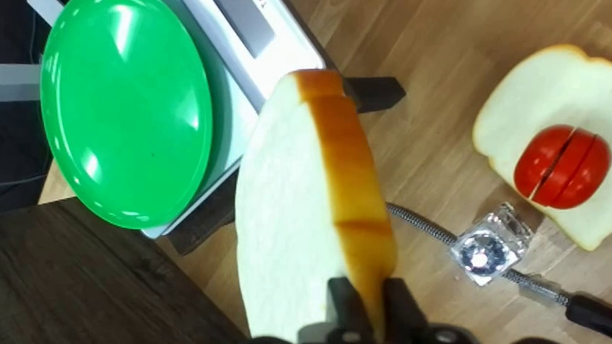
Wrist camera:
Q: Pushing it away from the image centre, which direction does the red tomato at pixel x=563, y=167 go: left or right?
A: right
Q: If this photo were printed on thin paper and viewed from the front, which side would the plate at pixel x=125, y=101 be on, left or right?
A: left
